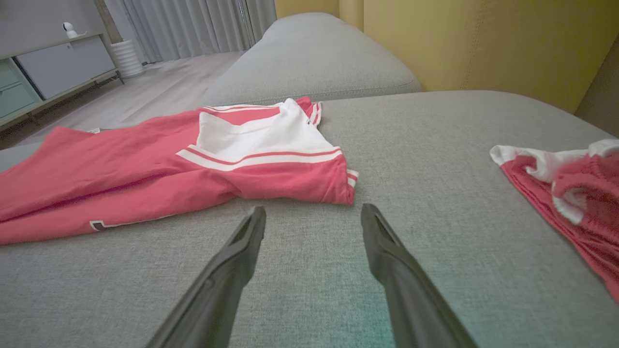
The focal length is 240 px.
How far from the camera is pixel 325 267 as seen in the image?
0.475ft

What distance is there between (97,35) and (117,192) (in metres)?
3.116

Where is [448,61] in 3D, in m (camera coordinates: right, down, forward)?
(0.297, -0.285, 0.503)

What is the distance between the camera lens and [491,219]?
16.0 centimetres

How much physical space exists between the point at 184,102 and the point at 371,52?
1.516m

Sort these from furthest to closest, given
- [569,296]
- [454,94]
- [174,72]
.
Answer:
[174,72] > [454,94] > [569,296]

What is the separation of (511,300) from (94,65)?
318.4 centimetres

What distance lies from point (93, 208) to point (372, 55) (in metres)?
0.681

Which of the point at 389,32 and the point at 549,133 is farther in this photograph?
the point at 389,32

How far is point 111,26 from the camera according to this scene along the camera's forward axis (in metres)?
2.498

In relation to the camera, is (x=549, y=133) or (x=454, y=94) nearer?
(x=549, y=133)

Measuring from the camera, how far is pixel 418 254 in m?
0.145

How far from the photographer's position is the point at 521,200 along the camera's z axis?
0.558 ft

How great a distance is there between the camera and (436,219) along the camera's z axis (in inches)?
6.41

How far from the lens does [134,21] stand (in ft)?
9.781

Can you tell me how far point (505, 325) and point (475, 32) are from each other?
1.742ft

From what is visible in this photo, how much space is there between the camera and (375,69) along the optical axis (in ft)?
1.834

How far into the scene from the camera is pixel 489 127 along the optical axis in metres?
0.254

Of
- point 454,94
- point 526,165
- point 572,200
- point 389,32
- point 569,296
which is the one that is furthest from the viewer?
point 389,32

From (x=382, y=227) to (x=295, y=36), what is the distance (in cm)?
108.6

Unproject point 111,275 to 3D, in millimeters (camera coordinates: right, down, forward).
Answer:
(-133, 55, 155)

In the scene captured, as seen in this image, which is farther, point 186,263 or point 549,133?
point 549,133

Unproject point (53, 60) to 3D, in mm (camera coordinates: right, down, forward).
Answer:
(-2022, -1054, 1748)
